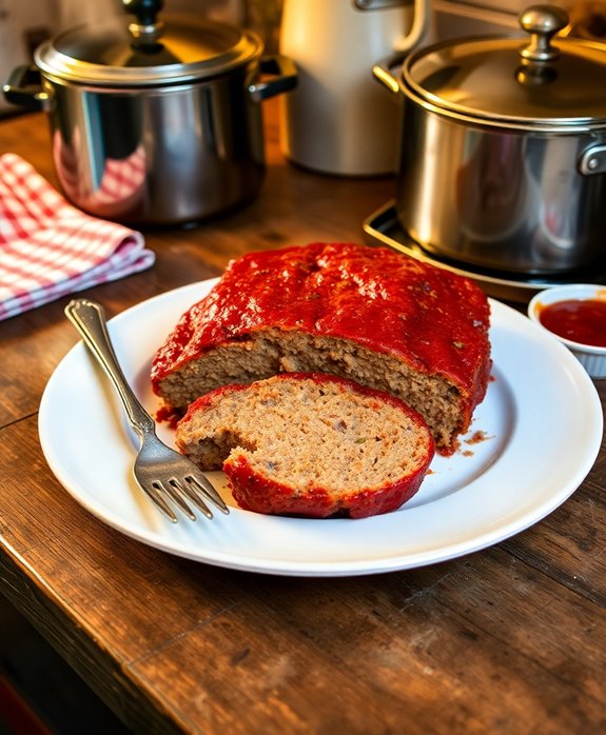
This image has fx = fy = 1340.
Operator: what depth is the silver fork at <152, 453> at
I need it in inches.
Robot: Depth: 27.0 inches.
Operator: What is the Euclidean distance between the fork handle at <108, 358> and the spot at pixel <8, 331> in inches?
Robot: Roughly 4.3 inches.
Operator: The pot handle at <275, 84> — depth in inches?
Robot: 36.2 inches.
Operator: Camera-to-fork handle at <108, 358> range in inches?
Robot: Approximately 29.5 inches.
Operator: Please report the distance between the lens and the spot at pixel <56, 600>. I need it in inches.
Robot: 25.2 inches or so.
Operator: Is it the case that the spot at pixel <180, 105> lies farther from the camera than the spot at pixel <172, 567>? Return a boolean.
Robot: True
